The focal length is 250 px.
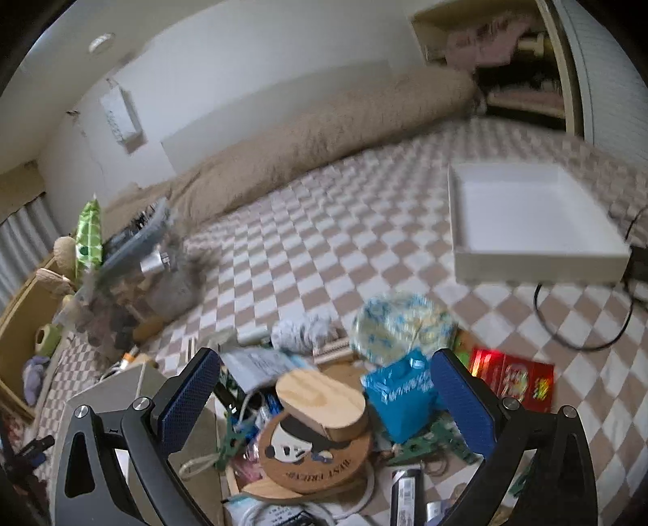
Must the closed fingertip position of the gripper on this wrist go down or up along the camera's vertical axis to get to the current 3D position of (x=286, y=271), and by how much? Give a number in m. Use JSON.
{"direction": "up", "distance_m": 0.048}

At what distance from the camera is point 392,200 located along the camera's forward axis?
49.8cm

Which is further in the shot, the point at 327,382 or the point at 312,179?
the point at 312,179

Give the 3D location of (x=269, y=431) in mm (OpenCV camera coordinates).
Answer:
(-52, 139, 192)

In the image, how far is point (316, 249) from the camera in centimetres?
46.0

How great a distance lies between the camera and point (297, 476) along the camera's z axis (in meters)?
0.146

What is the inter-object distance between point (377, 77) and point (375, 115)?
0.476 m

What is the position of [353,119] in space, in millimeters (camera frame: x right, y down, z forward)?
(93, -546, 730)

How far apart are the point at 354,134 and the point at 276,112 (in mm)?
456

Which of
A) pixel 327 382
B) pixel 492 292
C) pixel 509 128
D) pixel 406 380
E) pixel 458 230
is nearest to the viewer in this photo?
pixel 406 380

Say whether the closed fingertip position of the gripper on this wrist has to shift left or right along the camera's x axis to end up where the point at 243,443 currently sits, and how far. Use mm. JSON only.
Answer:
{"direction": "left", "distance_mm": 80}

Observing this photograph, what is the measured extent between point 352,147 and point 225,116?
2.031 feet

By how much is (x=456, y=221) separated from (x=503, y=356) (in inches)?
9.51

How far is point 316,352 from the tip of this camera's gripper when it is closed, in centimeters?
14.4

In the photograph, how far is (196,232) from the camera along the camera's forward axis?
0.823 m

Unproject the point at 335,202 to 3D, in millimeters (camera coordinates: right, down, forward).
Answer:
(21, -183, 581)

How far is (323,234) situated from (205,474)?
0.442m

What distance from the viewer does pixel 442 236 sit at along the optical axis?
362 millimetres

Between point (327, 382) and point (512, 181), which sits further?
point (512, 181)

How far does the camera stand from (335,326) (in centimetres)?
31.3

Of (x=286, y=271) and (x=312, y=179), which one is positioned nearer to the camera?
(x=286, y=271)

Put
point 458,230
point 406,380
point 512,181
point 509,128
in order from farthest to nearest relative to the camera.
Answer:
point 509,128, point 512,181, point 458,230, point 406,380

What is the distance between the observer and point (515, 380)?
0.487ft

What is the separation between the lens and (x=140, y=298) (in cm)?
40.8

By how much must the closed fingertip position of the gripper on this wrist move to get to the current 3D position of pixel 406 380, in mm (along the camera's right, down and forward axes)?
(64, 48, 56)

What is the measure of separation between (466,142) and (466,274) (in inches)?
24.62

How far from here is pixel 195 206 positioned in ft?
2.663
